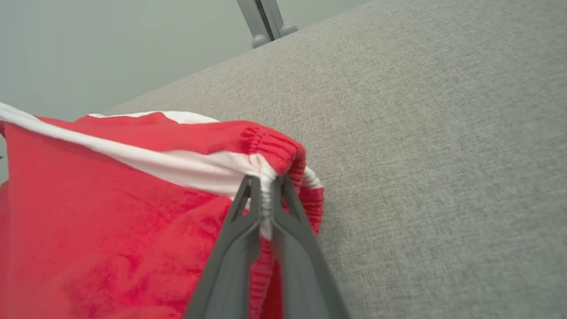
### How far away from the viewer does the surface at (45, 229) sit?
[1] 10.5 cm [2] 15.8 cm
[2] 15.8 cm

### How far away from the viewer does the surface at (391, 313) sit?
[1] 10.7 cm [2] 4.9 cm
[1] 10.7 cm

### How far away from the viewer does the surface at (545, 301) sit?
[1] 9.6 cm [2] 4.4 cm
[1] 9.6 cm

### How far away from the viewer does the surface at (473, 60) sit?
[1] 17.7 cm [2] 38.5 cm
[1] 17.7 cm

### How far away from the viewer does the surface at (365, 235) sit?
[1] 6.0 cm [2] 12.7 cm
[2] 12.7 cm

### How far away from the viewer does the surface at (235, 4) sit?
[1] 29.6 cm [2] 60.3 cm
[2] 60.3 cm

